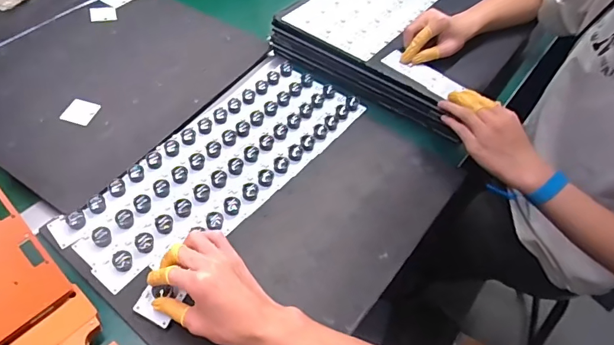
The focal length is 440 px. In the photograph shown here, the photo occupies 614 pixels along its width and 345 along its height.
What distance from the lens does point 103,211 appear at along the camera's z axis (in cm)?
54.2

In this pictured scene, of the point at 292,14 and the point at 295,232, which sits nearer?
the point at 295,232

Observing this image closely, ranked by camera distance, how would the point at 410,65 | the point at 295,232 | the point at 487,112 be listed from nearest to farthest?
the point at 295,232 → the point at 487,112 → the point at 410,65

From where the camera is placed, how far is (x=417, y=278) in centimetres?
105.3

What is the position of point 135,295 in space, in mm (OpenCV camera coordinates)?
(-196, 140, 482)

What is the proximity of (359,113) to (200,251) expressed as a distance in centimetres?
39.8

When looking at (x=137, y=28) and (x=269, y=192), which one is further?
(x=137, y=28)

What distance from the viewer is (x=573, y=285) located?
32.66 inches

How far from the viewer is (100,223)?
0.533 metres

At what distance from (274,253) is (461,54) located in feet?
1.694

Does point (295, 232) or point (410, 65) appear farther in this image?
point (410, 65)

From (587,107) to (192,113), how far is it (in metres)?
0.583

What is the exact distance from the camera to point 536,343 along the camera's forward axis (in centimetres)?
109.7

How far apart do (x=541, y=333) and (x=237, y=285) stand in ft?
2.994

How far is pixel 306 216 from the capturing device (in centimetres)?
60.1

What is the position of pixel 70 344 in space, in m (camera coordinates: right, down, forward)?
(-0.236, 0.172, 0.413)

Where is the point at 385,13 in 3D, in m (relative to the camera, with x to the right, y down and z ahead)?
(0.138, -0.291, 0.836)

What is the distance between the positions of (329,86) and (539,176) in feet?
1.069

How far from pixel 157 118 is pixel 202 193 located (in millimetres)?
157

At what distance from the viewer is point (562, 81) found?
2.533 feet

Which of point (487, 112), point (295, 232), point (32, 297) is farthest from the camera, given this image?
point (487, 112)

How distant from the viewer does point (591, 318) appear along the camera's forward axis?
155.1 cm

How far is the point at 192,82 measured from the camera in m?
0.711
